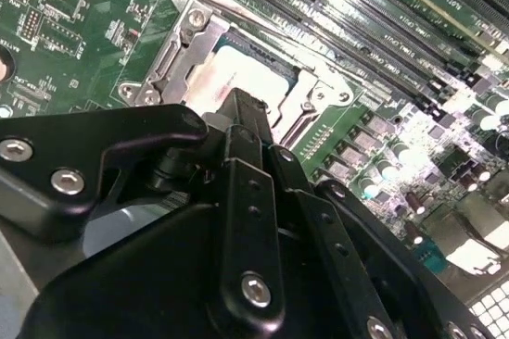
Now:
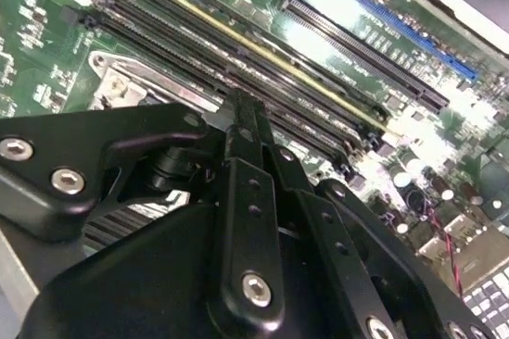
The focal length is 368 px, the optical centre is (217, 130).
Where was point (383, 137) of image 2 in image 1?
[477, 71]
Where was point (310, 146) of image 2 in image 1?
[394, 87]
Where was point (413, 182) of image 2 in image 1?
[495, 129]
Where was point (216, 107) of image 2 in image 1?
[298, 44]
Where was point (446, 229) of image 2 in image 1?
out of view
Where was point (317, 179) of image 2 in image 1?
[395, 125]
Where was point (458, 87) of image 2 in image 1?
out of view
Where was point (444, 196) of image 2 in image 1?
out of view
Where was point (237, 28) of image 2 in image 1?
out of view
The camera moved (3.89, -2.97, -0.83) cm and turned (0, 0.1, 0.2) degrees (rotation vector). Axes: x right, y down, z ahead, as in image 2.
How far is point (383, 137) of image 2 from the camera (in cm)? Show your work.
Same point in image 1: (477, 71)
Lens distortion: small
With the camera's turn undone = (477, 71) rotated by (0, -0.1, -0.2) degrees = (476, 70)
Parallax in x = 476 - 383 = 93 px
Pixels from centre = 476 - 217 = 259 px
Depth = (focal length * move right - pixels from centre * move ahead) / parallax = (368 * 3.89 - 259 * (-0.83)) / 93 = (1431.52 - (-214.97)) / 93 = 1646.49 / 93 = 17.7 cm
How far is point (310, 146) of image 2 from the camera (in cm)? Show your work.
Same point in image 1: (394, 87)
Lens distortion: small
With the camera's turn undone = (394, 87) rotated by (0, -0.1, -0.2) degrees = (393, 86)
Parallax in x = 393 - 310 = 83 px
Pixels from centre = 393 - 217 = 176 px
Depth = (focal length * move right - pixels from centre * move ahead) / parallax = (368 * 3.89 - 176 * (-0.83)) / 83 = (1431.52 - (-146.08)) / 83 = 1577.6 / 83 = 19.0 cm
